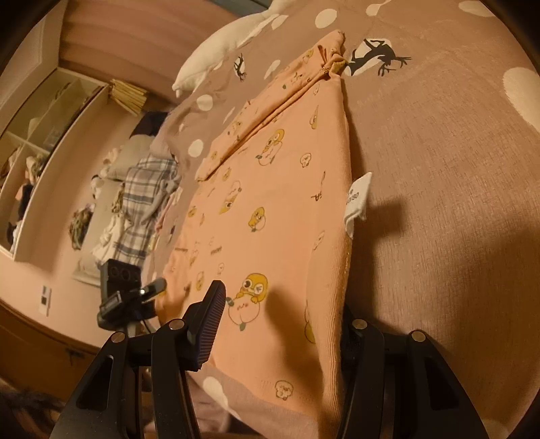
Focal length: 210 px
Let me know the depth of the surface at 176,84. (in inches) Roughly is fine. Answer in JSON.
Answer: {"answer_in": 25}
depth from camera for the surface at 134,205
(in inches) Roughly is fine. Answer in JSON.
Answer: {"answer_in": 36}
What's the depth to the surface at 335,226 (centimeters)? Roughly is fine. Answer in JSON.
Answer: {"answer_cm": 9}
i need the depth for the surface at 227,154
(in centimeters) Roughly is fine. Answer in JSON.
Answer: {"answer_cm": 32}
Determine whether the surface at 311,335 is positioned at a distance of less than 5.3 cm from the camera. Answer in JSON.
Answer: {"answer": false}
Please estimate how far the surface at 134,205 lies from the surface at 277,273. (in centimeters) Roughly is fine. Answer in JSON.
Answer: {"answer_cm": 107}
